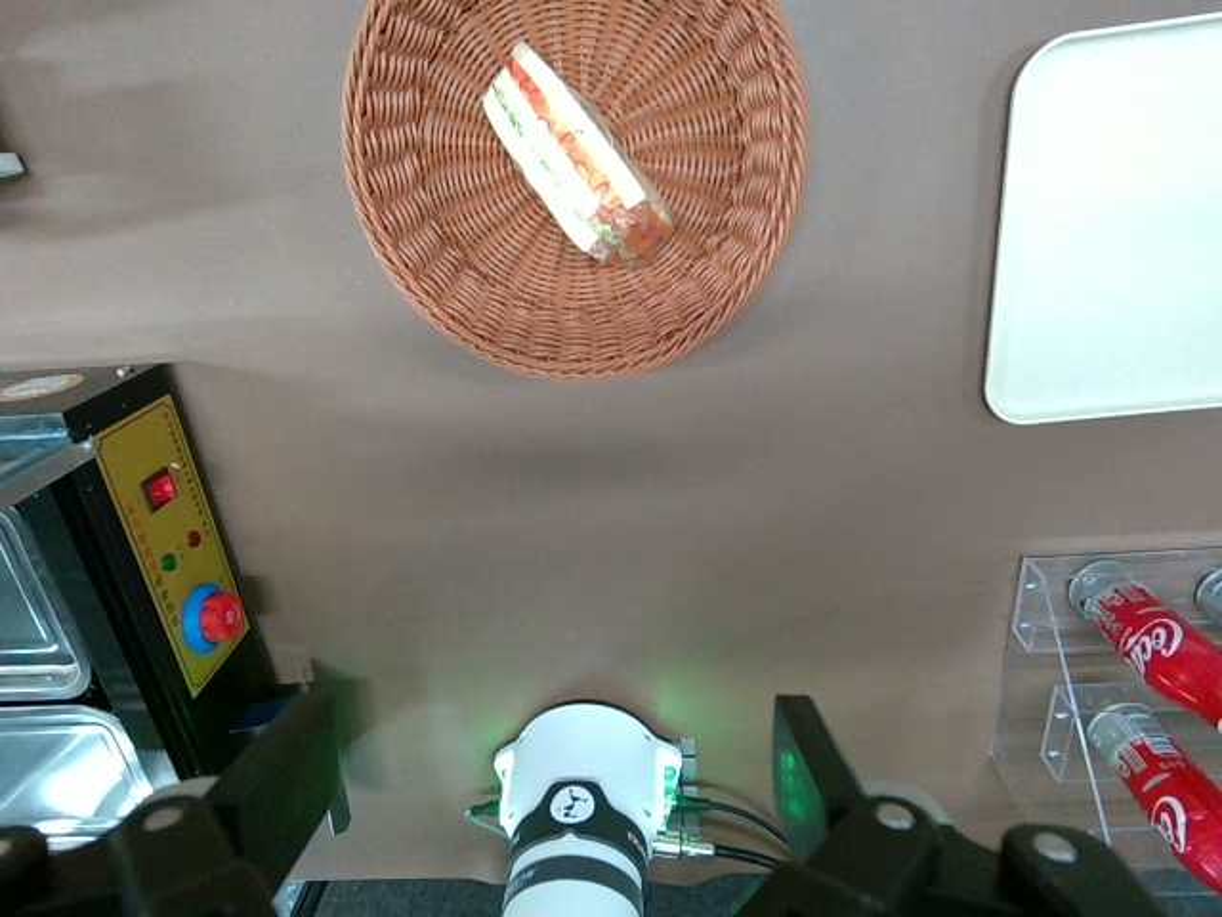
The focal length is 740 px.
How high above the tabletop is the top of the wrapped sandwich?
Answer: 127 millimetres
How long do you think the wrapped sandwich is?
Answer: 150 millimetres
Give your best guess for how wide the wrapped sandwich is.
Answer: 52 millimetres
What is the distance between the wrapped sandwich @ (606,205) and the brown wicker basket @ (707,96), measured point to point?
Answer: 140 millimetres
